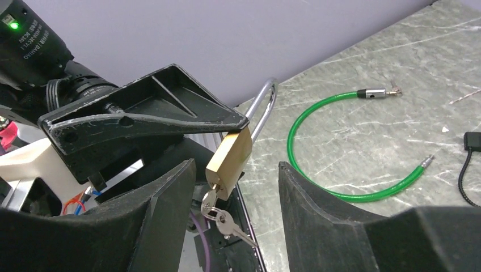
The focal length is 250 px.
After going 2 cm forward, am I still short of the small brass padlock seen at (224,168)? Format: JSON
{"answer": false}
